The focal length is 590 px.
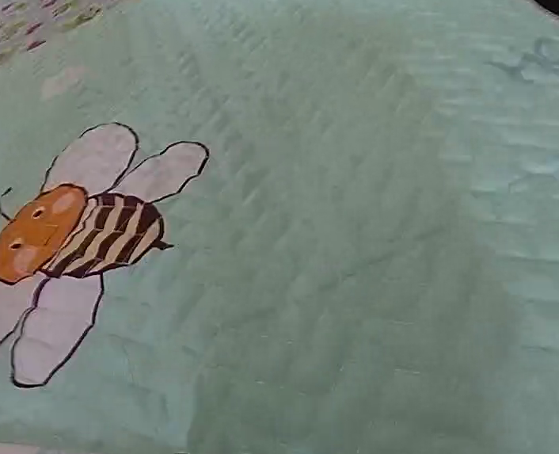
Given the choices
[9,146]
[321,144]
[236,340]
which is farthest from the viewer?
[9,146]

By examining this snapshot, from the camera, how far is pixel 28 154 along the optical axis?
374 millimetres

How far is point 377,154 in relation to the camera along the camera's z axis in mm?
249

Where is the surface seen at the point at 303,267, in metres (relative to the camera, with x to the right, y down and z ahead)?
(0.009, 0.014, 0.209)

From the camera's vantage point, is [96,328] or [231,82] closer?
[96,328]

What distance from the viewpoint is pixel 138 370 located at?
19.5 centimetres

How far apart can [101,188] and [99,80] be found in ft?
0.554

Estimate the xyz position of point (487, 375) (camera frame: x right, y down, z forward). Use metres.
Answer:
(0.059, 0.039, 0.154)

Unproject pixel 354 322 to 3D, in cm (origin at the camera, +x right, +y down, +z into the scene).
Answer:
(2.4, 3.0, 18.3)

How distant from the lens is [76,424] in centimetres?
18.4

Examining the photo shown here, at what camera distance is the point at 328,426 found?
15.7cm

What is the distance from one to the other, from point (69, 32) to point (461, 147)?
0.514 metres

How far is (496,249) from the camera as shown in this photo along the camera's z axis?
0.188m

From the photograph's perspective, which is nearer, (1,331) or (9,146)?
(1,331)

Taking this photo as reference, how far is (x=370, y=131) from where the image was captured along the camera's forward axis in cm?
26.3

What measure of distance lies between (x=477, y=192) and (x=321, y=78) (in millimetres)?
137

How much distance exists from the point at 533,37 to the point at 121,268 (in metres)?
0.249

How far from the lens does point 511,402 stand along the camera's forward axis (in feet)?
0.477

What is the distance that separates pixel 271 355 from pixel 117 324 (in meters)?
0.068

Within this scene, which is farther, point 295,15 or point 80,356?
point 295,15

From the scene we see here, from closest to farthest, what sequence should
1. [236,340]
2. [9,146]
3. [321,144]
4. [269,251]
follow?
[236,340]
[269,251]
[321,144]
[9,146]

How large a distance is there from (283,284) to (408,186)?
65 millimetres

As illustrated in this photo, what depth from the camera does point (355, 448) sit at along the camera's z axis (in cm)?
15.0
